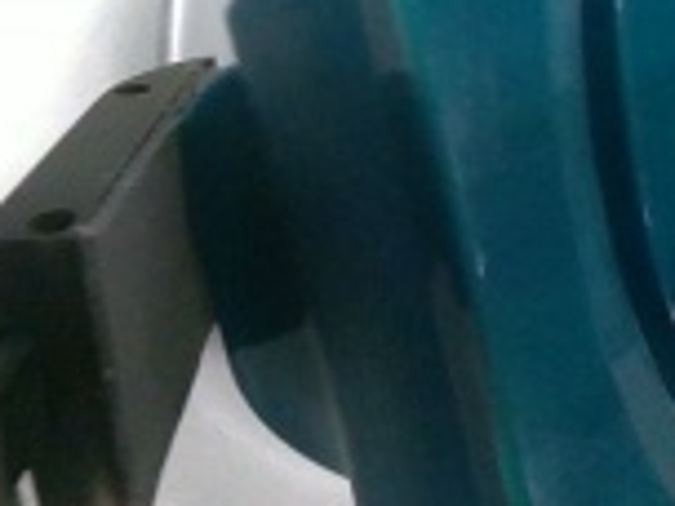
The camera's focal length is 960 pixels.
So how far away from us is the surface at (344, 95) in this picture? I need it in cm. No need to be exact.
Answer:
Roughly 8cm
the lid seen at (663, 68) further than 3.6cm from cam
Yes or no?
Answer:
Yes
In terms of depth, which comes first from the camera: the surface at (24, 68) or the surface at (632, 304)?
Answer:
The surface at (632, 304)
What depth does the camera see the surface at (526, 179) at? I need it in cm. No need to be exact.
Answer:
Roughly 8cm
Can you tell how far the surface at (548, 68) is from the camera? I need it in cm. No need to be exact.
Answer:
Roughly 8cm
Can you estimate how far the lid seen at (663, 68) is from the surface at (344, 95)? I need it in cm. No need to be exact.
Answer:
Roughly 3cm
Need depth of the surface at (637, 135) from the camera. I need it in cm. No need to be exact.
Answer:
Roughly 9cm
